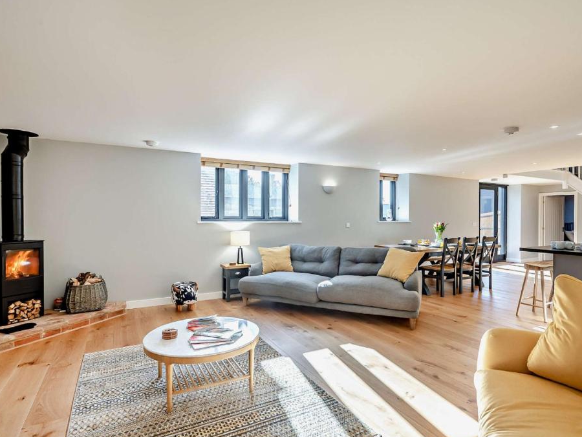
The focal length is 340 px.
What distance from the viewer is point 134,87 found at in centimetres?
275

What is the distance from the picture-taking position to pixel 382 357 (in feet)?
9.96

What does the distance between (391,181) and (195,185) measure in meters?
4.58

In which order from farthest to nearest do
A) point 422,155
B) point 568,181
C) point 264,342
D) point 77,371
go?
point 568,181
point 422,155
point 264,342
point 77,371

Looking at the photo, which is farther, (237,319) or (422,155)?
(422,155)

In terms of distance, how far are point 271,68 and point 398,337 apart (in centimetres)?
290

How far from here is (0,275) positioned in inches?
147

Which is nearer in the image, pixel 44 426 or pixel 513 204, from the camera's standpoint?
pixel 44 426

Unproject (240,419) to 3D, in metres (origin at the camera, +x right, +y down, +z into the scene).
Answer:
(-0.32, 1.28, 2.17)

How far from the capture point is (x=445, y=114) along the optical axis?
339cm

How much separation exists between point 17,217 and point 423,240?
6633 mm

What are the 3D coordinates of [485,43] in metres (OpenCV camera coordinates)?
(1.18, -1.05, 2.01)

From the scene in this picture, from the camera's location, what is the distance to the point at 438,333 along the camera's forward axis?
12.1 feet

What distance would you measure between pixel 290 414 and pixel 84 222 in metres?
3.93

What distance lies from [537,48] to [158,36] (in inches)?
90.6

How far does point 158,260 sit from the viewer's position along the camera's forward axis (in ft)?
16.8

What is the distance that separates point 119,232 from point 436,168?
19.5 ft

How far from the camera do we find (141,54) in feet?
7.28

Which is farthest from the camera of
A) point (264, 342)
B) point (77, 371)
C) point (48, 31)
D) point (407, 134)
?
point (407, 134)

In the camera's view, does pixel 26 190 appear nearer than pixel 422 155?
Yes

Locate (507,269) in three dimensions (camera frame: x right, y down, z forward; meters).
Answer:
(5.37, 1.26, 8.20)

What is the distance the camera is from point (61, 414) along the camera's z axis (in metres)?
2.28

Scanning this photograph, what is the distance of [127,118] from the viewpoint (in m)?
3.58
